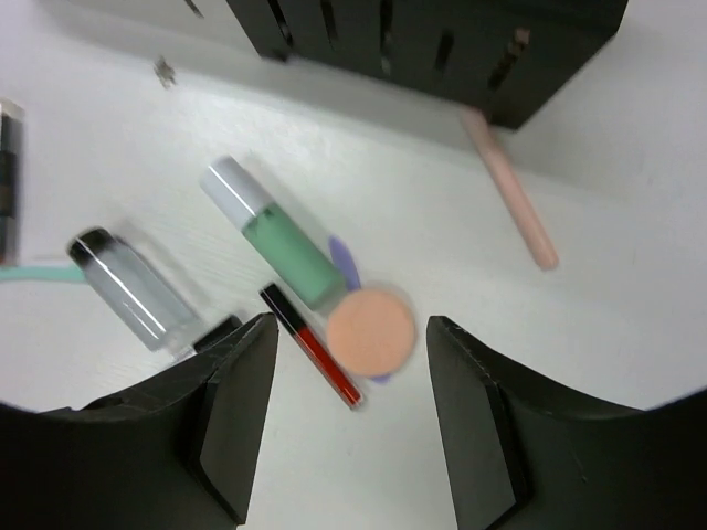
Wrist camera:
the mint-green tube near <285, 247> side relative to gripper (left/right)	Left
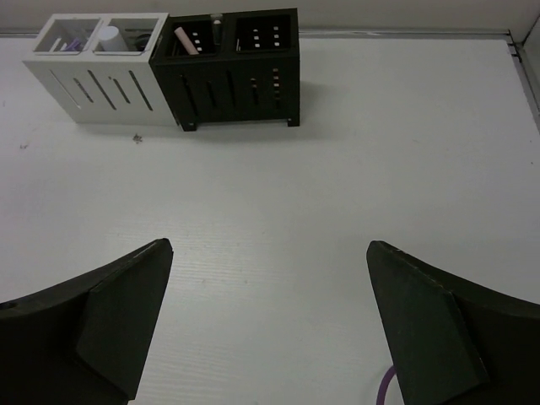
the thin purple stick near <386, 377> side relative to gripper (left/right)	Right
